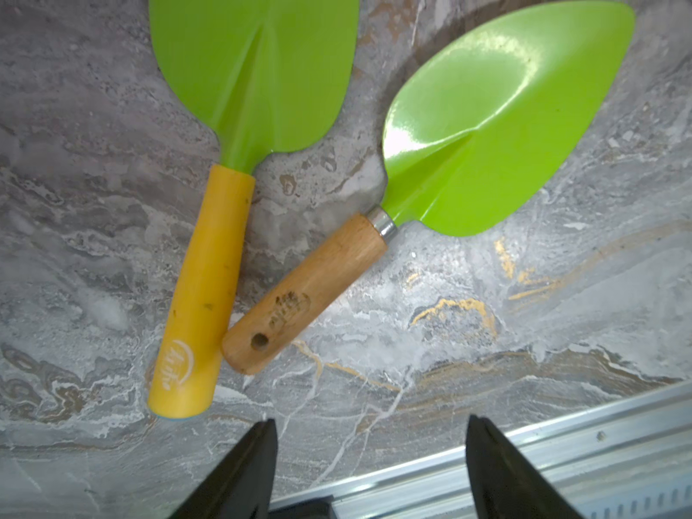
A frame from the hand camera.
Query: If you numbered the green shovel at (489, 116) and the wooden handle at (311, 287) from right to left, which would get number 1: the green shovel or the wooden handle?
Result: the green shovel
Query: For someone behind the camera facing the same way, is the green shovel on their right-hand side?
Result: yes
